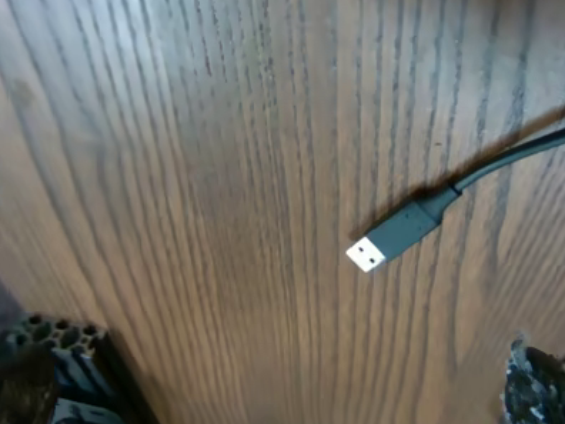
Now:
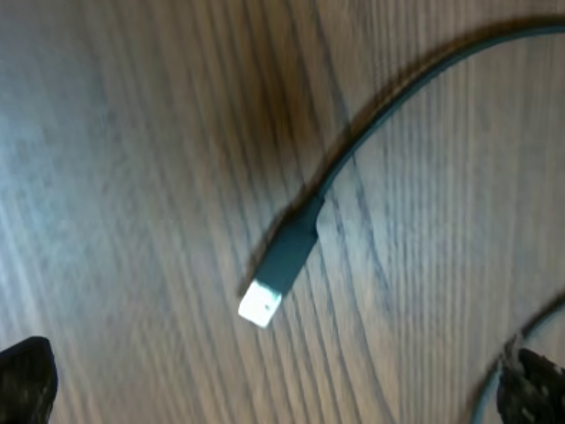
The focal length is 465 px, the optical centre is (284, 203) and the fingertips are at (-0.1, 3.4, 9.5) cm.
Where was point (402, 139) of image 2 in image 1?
out of view
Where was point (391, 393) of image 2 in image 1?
[463, 343]
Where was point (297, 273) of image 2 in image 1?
[410, 245]
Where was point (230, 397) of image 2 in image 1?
[320, 301]
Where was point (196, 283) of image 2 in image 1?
[315, 218]
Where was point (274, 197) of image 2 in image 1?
[411, 172]
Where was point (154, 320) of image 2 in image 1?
[272, 233]
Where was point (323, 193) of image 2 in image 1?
[461, 187]
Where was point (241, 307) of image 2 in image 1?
[350, 250]
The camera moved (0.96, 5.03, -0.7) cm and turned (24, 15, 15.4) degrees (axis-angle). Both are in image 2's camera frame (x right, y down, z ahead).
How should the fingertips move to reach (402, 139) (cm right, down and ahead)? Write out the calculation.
Same point in image 1: out of view, so can't triangulate
Depth by eye ≈ 15.7 cm
Right of the camera = (x - centre x) * depth / focal length = (402 - 284) * 15.7 / 465 = 4.0 cm
Down from the camera = (y - centre y) * depth / focal length = (139 - 203) * 15.7 / 465 = -2.2 cm
Offset = (right, down, depth) - fingertips = (4.0, -2.2, 15.7) - (-0.1, 3.4, 9.5) = (4.1, -5.6, 6.2) cm
Between the fingers? no
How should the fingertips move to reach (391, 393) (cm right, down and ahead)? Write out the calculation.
Same point in image 1: (463, 343)
Lens distortion: small
Without the rotation = (463, 343) rotated by (-24, -15, -15.4) degrees = (419, 527)
Parallax in y = 527 - 393 = 134 px
Pixels from centre = 527 - 203 = 324 px
Depth = (focal length * move down - pixels from centre * move ahead) / parallax = (465 * 5.03 - 324 * (-0.7)) / 134 = (2338.95 - (-226.8)) / 134 = 2565.75 / 134 = 19.1 cm
Right of the camera = (x - centre x) * depth / focal length = (391 - 284) * 19.1 / 465 = 4.4 cm
Down from the camera = (y - centre y) * depth / focal length = (393 - 203) * 19.1 / 465 = 7.8 cm
Offset = (right, down, depth) - fingertips = (4.4, 7.8, 19.1) - (-0.1, 3.4, 9.5) = (4.5, 4.4, 9.6) cm
Between the fingers? no
